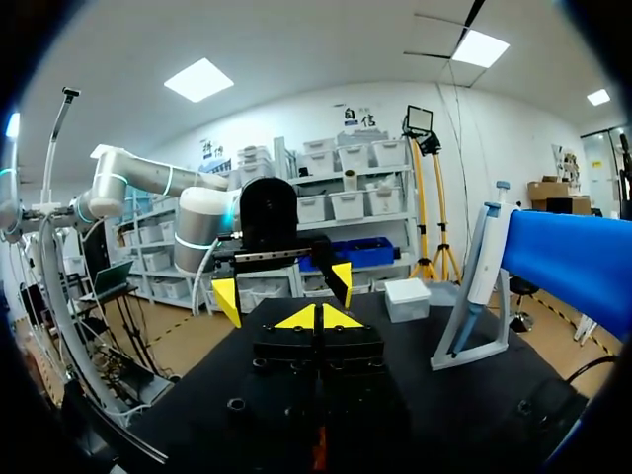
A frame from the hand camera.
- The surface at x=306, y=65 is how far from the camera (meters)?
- 1.70 m.
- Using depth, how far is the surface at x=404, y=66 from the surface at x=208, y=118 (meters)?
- 2.68 m.
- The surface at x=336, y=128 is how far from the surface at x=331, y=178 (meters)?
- 0.87 m.
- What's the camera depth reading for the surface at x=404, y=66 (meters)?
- 1.69 m.
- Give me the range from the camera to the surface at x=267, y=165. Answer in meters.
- 2.07 m.
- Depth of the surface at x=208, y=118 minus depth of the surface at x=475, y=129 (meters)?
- 0.44 m.
